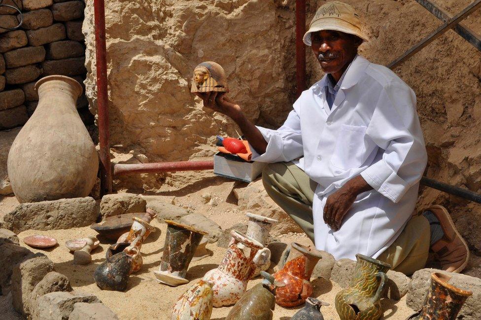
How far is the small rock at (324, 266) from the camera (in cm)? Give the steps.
Endpoints: (318, 250), (314, 278)
Physical span ~ 18.0 cm
Apparent span = sqrt((318 - 314)**2 + (278 - 250)**2) = 28 px
Focal length ~ 570 px
Depth = focal length * physical span / apparent span = 570 * 18.0 / 28 = 366.4 cm
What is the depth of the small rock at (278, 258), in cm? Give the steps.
Endpoints: (275, 242), (275, 271)
Physical span ~ 20.3 cm
Apparent span = 271 - 242 = 29 px
Depth = focal length * physical span / apparent span = 570 * 20.3 / 29 = 399.0 cm
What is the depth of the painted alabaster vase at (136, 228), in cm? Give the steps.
Endpoints: (117, 243), (151, 210)
Physical span ~ 33.3 cm
Apparent span = sqrt((151 - 117)**2 + (243 - 210)**2) = 47 px
Depth = focal length * physical span / apparent span = 570 * 33.3 / 47 = 403.9 cm
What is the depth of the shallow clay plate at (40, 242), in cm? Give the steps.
Endpoints: (23, 241), (57, 241)
Physical span ~ 26.7 cm
Apparent span = 57 - 23 = 34 px
Depth = focal length * physical span / apparent span = 570 * 26.7 / 34 = 447.6 cm
